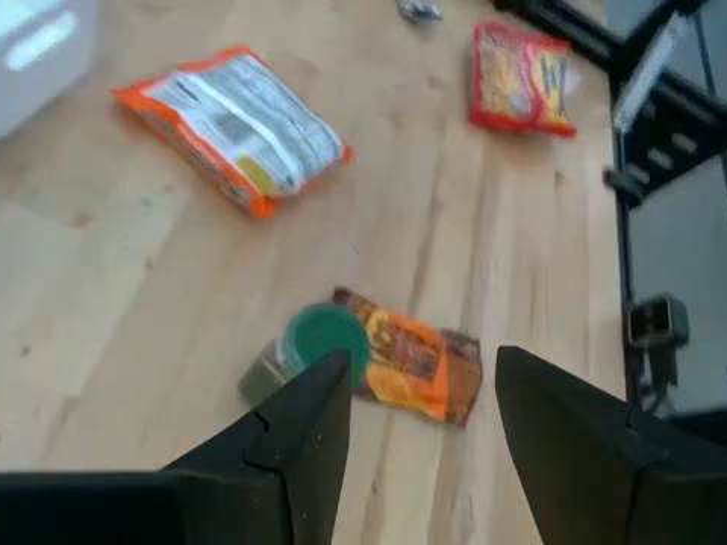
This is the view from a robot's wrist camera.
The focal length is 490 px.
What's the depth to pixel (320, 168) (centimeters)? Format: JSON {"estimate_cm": 38.5}
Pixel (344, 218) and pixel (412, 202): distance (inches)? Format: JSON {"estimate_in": 2.9}
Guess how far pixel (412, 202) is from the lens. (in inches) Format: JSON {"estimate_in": 17.5}
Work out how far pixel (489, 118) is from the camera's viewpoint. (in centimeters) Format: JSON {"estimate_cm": 51.5}
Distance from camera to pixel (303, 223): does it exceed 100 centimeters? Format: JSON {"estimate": false}
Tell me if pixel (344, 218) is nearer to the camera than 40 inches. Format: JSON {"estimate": true}
